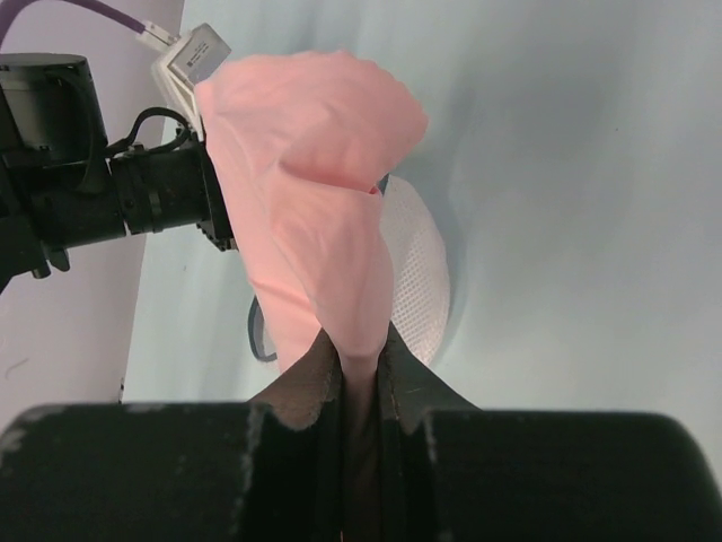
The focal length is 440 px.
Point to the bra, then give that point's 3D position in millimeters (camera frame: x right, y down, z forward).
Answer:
(316, 146), at (-14, -37, 137)

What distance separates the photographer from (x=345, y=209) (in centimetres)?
12.2

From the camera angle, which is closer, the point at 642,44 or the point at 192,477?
the point at 192,477

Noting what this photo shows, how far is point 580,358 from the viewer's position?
30.4 centimetres

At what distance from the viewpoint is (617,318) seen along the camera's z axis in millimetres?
291

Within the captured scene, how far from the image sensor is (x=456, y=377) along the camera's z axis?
0.358 meters

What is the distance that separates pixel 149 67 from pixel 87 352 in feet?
1.423

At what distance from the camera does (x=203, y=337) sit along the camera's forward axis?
0.555 m

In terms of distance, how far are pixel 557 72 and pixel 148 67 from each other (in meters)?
0.545

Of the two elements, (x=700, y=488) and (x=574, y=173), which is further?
(x=574, y=173)

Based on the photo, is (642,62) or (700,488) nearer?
(700,488)

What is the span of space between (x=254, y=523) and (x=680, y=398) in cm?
31.7

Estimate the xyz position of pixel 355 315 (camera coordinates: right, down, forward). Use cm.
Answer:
(-0.2, 1.2, 11.2)

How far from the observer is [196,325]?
56.3 cm

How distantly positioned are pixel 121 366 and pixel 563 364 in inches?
27.31

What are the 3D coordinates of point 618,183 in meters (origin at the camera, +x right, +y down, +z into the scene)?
(0.171, -0.056, 0.293)

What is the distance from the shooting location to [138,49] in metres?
0.597

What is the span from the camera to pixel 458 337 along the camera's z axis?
358 mm
